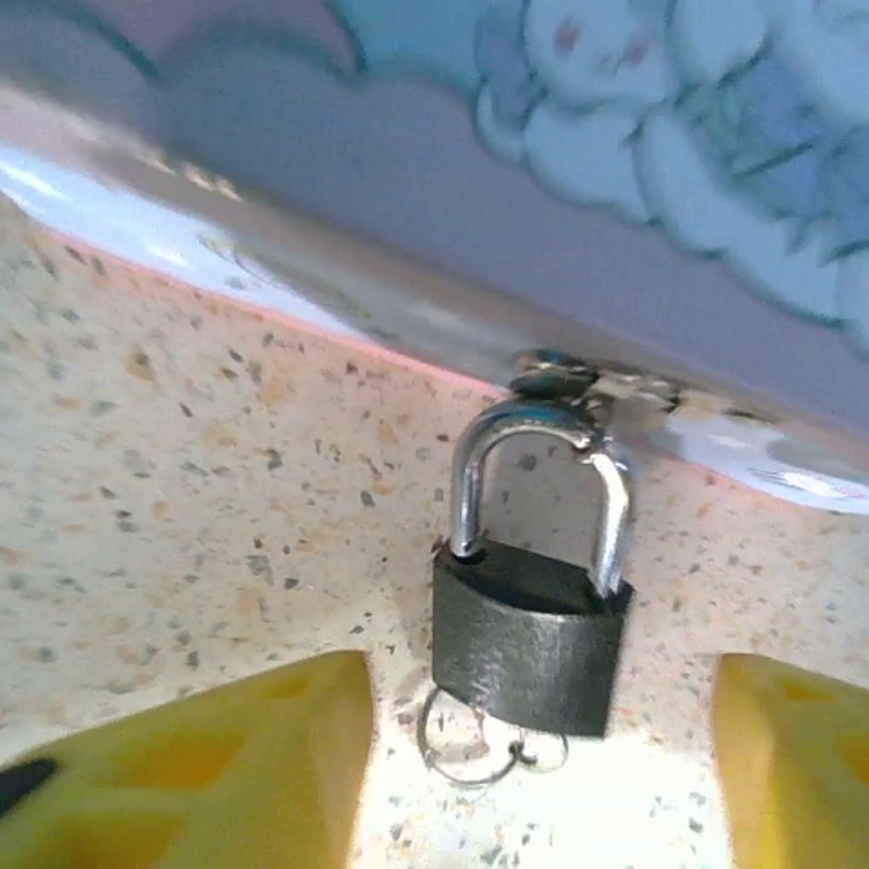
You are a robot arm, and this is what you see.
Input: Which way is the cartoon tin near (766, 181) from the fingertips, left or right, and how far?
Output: Estimate: 2.0 centimeters right.
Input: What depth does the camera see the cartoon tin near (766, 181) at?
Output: 6.4 centimeters, roughly.
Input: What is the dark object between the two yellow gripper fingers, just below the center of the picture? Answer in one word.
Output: Padlock
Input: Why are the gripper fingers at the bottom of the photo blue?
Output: The gripper fingers are not blue; they are yellow.
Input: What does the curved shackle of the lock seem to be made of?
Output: It seems to be made of shiny metal.
